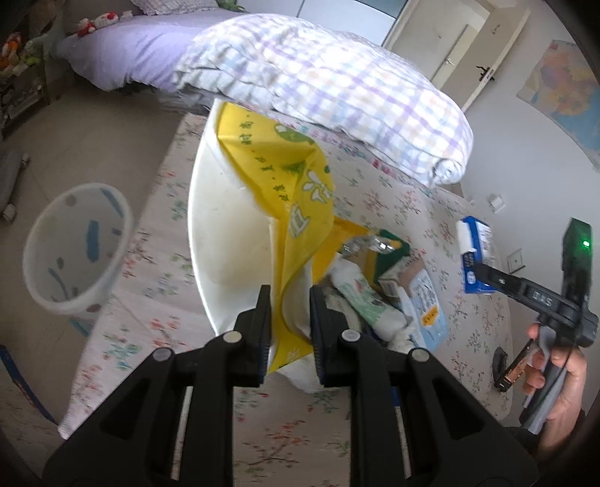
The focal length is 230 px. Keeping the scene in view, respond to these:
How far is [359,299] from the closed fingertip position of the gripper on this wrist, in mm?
122

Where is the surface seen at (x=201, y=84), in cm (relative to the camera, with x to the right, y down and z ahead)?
(-19.7, -33.5, 40.1)

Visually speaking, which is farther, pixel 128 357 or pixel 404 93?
pixel 404 93

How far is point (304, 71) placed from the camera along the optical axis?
36.8cm

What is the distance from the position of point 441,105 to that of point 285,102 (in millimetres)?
321

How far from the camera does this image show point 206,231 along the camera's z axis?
0.119m

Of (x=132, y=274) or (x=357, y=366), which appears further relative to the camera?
(x=132, y=274)

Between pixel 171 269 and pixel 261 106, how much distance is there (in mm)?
358

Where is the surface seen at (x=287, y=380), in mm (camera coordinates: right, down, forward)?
(-3, 138, 188)

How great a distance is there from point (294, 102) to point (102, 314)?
0.435m

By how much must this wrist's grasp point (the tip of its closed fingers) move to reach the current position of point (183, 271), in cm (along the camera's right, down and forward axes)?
(-10.7, 0.0, 8.1)

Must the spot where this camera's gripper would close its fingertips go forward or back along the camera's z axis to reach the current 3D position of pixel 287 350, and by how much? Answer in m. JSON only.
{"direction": "back", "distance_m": 0.029}

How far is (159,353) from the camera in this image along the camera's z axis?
62mm

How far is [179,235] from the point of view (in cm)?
22.9

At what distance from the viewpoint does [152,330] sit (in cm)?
17.1

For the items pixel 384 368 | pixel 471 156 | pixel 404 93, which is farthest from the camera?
pixel 471 156

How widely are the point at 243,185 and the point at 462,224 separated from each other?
25.3 cm

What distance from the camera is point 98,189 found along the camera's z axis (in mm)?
234

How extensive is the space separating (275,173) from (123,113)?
1088 millimetres

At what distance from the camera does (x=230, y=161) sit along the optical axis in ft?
0.356

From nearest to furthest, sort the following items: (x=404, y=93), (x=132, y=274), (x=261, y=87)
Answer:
(x=132, y=274) < (x=404, y=93) < (x=261, y=87)

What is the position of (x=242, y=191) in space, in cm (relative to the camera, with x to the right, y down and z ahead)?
(-2.4, -2.3, 11.4)

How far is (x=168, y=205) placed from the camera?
242 mm

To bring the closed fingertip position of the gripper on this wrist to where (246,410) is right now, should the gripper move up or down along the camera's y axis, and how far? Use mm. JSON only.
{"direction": "down", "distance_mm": 122}

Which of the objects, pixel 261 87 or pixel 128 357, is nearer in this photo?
pixel 128 357

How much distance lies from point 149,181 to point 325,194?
2.264 feet

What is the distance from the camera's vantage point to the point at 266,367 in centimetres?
7.2
